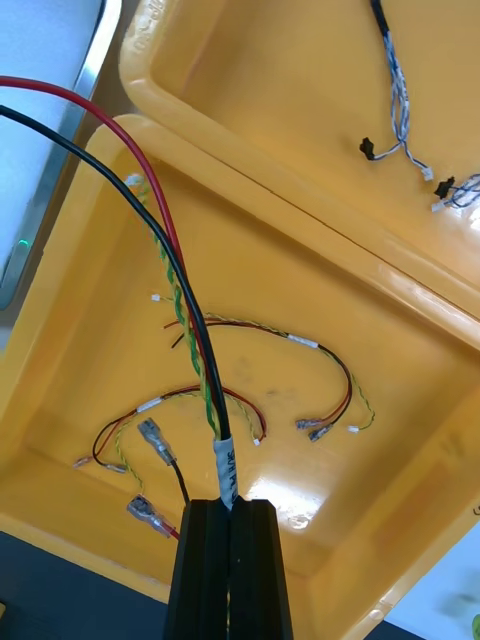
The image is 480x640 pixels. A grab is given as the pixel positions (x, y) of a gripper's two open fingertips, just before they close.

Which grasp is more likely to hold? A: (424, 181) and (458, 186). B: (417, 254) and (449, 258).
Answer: A

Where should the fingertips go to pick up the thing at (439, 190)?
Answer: [[418, 182], [462, 190]]

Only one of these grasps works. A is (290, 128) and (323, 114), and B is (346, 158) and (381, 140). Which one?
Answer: B

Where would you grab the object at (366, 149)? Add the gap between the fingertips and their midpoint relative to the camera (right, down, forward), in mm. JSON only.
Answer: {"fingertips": [[352, 171], [377, 131]], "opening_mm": 29, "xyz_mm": [88, -111, 259]}

